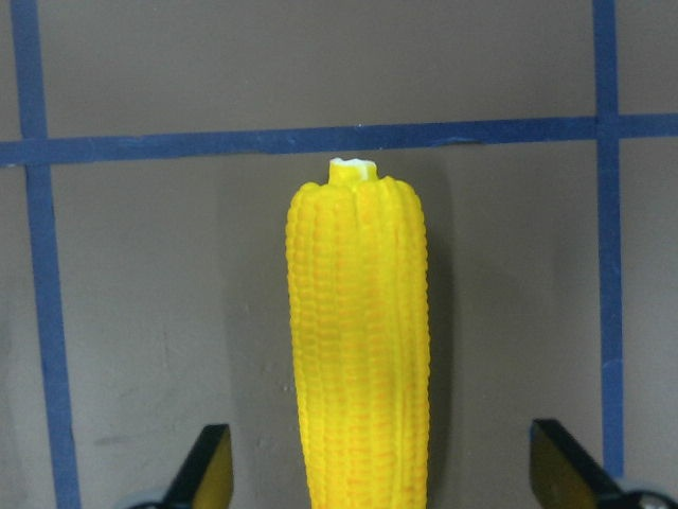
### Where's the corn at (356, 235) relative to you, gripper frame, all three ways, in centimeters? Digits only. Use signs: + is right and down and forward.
-0.7, -6.4, 0.7

